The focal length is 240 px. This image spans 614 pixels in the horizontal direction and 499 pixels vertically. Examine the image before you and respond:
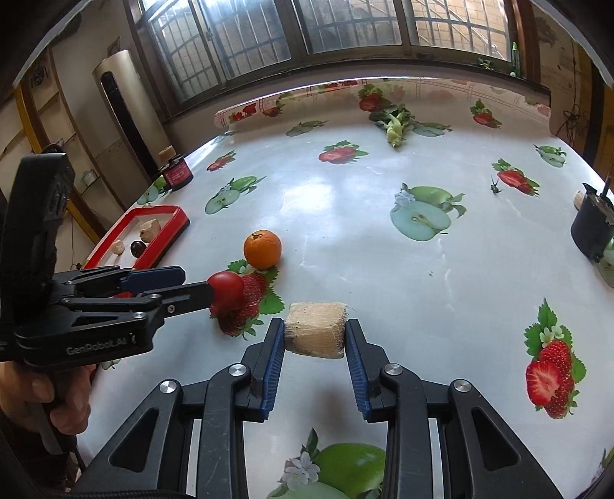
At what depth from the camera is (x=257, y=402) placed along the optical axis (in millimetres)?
65

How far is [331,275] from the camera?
0.191 meters

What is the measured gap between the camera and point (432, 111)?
38.5 cm

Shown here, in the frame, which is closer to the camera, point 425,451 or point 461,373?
point 425,451

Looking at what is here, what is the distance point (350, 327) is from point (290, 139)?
0.428m

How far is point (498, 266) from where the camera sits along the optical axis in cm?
15.4

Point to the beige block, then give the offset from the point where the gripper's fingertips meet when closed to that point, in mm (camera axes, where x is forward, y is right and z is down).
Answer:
(317, 329), offset (-19, 1, -5)

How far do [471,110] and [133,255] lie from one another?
2.312 ft

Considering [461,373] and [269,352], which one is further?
[461,373]

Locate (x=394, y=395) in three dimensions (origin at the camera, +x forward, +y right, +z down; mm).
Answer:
(67, 27, 44)

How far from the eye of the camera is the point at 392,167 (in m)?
0.277

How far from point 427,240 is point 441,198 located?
0.229 feet

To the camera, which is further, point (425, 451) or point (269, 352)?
point (269, 352)

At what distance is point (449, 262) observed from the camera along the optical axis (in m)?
0.170

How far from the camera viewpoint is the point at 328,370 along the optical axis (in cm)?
14.3

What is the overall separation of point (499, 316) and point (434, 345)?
5.9 centimetres

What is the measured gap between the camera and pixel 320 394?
133 mm

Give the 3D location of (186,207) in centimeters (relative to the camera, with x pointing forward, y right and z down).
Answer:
(34.8, -21.3, -9.6)
